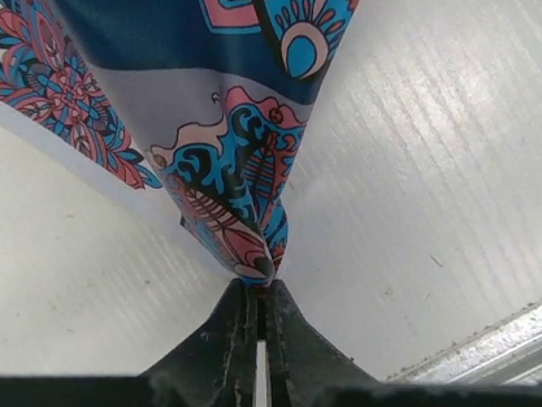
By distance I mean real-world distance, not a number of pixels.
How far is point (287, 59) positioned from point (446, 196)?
0.227 feet

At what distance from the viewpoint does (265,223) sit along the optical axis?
135mm

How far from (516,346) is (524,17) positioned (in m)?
0.10

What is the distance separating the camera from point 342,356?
3.48 inches

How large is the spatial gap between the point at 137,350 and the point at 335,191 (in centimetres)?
9.0

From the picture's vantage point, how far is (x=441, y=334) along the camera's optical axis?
16.4cm

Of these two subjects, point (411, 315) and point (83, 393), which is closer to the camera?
point (83, 393)

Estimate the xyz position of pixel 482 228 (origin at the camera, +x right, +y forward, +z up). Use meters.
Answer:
(0.066, 0.160, -0.008)

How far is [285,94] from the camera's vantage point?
0.425ft

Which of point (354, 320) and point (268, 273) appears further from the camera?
point (354, 320)

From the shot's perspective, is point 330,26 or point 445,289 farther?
point 445,289

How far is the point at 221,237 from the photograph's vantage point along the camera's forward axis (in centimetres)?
13.2

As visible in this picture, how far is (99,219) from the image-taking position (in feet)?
0.58

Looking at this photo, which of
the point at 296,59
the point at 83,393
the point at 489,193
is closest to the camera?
the point at 83,393

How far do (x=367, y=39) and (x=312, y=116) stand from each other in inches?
1.13

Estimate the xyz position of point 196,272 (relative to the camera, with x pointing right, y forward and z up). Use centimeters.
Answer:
(-2.6, 17.4, -2.4)

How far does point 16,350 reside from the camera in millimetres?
186

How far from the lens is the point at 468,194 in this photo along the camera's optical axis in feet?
0.53

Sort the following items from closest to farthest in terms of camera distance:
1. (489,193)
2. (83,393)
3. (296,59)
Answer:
1. (83,393)
2. (296,59)
3. (489,193)

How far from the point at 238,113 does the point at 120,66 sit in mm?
29

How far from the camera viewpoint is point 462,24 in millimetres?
157

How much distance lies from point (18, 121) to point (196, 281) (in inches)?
3.35

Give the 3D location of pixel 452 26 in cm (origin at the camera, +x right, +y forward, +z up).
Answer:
(5.5, 15.8, 5.4)
